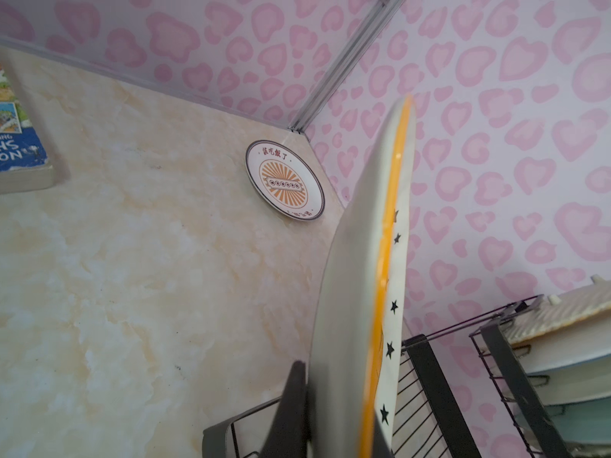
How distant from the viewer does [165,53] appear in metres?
0.517

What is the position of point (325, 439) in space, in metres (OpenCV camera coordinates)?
(0.005, 0.047, 0.061)

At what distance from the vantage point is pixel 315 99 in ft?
2.448

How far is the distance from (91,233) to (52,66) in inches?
10.02

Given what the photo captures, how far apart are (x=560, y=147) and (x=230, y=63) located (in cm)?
67.1

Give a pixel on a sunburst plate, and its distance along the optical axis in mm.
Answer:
(284,179), 572 mm

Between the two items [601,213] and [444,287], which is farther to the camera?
[444,287]

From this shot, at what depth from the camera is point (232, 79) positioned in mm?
616

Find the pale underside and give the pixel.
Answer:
(358, 278)

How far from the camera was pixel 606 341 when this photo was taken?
0.183 meters

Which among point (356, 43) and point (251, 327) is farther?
point (356, 43)

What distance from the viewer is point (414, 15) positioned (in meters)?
0.575

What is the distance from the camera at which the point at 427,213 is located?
579 mm

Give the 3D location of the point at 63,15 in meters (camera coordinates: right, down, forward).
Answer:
(-0.367, -0.305, 0.419)

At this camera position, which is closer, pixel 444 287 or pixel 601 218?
pixel 601 218

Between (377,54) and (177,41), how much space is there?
1.480 ft

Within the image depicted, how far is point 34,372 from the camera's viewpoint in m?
0.225

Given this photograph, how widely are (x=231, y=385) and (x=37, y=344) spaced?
178 millimetres

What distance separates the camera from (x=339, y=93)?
720mm
